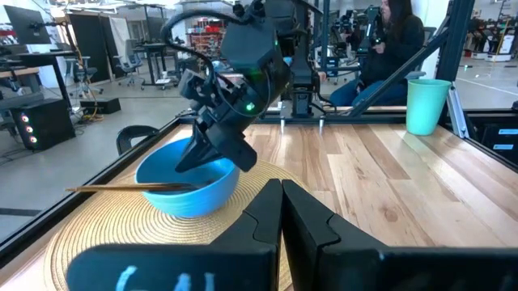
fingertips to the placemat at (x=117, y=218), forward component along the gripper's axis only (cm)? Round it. Around 23 centimeters
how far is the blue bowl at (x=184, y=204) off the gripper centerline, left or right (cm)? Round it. Left by 11 centimeters
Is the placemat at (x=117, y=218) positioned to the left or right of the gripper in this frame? Left
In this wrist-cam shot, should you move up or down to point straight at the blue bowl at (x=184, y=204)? Down
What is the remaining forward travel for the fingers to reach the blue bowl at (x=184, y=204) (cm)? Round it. Around 20 centimeters
